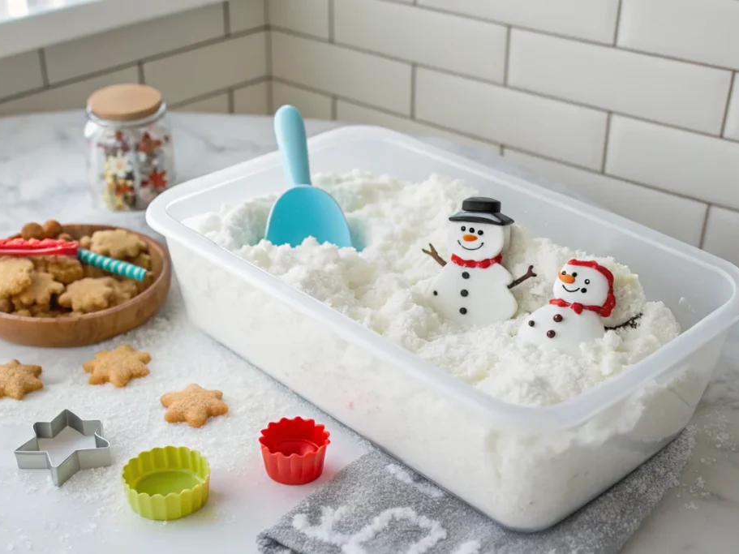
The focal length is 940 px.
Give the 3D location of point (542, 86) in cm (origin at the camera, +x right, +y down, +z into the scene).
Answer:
(26, -28, 139)

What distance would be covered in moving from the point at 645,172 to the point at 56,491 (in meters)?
0.91

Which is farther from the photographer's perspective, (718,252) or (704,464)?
(718,252)

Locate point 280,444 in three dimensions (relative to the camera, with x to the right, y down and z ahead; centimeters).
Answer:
(-8, 15, 82)

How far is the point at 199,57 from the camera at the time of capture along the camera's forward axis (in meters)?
1.66

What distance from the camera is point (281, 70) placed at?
5.76ft

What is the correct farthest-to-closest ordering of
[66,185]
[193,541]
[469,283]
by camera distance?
[66,185] > [469,283] > [193,541]

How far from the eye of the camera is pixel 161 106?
119cm

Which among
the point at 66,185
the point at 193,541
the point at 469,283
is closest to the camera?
the point at 193,541

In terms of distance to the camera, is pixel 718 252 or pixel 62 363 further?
pixel 718 252

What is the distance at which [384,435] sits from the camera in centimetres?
80

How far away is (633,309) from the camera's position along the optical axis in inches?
33.1

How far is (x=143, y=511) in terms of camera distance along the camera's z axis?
29.1 inches

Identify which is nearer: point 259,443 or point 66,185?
point 259,443

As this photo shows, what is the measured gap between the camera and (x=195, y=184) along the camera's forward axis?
40.2 inches

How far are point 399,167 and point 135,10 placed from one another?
58 cm

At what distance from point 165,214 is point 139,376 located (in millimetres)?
166

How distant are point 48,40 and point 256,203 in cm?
56

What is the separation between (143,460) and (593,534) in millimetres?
368

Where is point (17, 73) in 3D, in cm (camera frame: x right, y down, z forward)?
(-53, -31, 142)

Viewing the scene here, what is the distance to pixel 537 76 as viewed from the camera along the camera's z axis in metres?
1.39

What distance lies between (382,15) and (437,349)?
0.88 m

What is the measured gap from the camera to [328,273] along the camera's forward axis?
874mm
